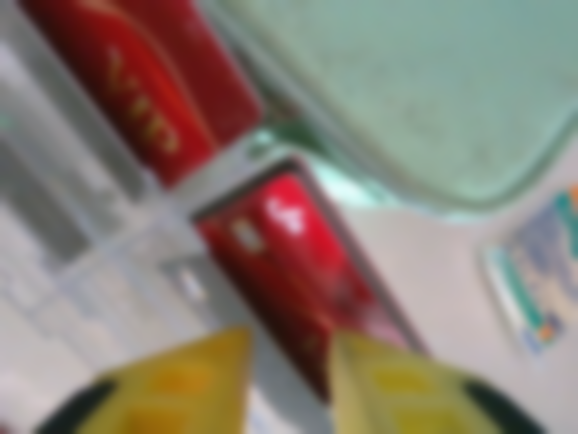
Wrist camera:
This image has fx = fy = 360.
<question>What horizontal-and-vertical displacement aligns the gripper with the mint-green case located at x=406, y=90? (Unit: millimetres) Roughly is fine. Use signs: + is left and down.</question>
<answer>-37, -57</answer>
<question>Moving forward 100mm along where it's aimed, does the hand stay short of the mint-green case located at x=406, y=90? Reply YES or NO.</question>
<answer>NO</answer>
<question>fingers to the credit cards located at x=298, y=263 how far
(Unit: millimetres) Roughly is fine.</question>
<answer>22</answer>
